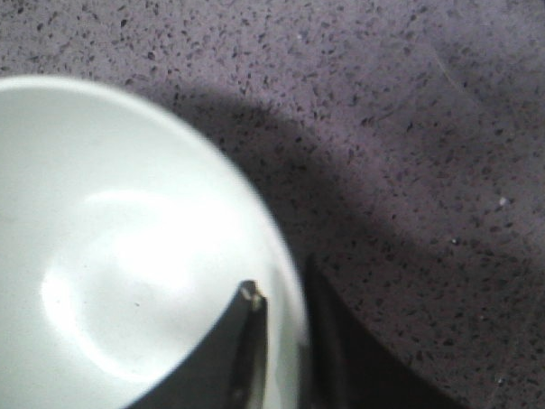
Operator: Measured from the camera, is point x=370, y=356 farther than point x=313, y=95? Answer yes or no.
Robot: No.
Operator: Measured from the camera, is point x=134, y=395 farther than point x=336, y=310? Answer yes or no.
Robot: Yes.
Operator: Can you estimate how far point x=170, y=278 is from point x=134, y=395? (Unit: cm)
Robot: 4.0
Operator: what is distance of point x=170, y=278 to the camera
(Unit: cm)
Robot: 15.0
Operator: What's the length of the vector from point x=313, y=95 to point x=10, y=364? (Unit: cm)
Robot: 13.6
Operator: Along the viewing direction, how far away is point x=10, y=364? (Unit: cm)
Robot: 15.2
